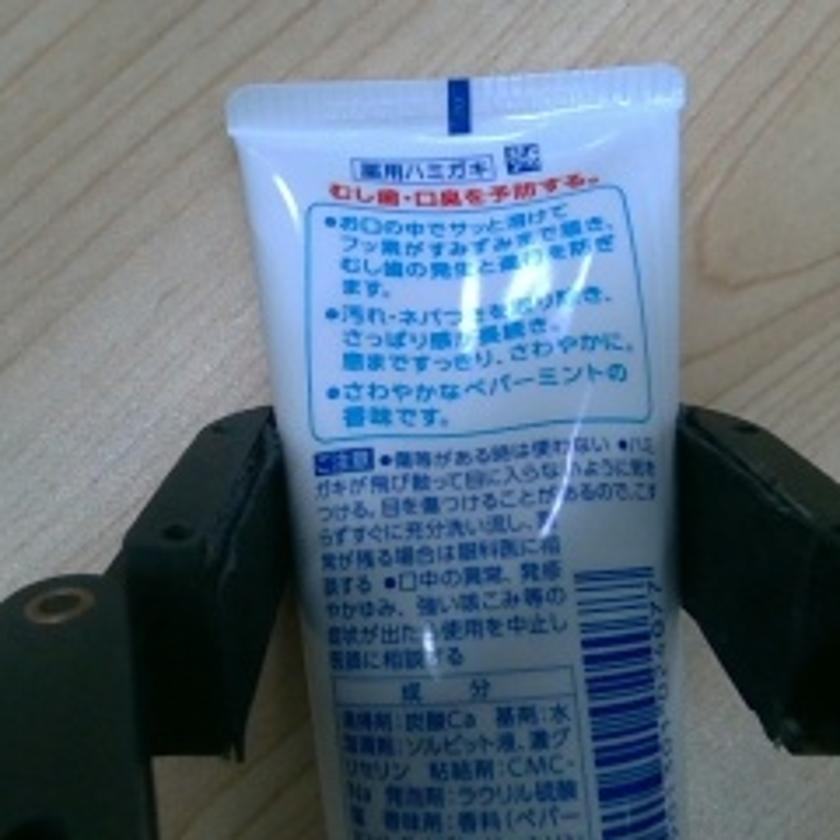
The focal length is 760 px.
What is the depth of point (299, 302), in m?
0.084
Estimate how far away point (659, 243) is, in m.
0.084
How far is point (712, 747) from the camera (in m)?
0.109
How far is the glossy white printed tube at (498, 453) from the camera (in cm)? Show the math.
True size ≈ 4.3 cm
Endpoints: (285, 453), (673, 453)
Size in pixels = 673 − 285 = 388 px
Distance from the camera = focal length × true size / size in pixels = 760 × 4.3 / 388 = 8.4 cm
